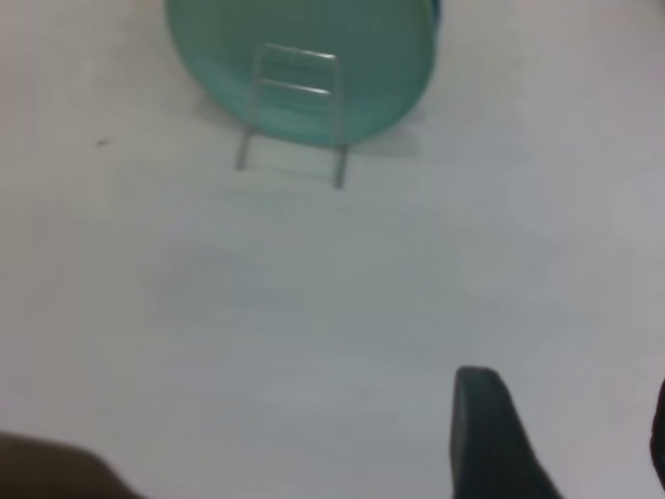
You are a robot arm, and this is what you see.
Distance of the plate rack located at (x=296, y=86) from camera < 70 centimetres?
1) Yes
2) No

1

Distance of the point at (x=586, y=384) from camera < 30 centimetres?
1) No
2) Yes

1

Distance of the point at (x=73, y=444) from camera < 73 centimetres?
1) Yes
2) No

1

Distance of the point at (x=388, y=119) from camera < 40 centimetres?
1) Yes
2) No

2

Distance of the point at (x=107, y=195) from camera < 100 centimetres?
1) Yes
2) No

1

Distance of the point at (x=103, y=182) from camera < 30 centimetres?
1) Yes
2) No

2

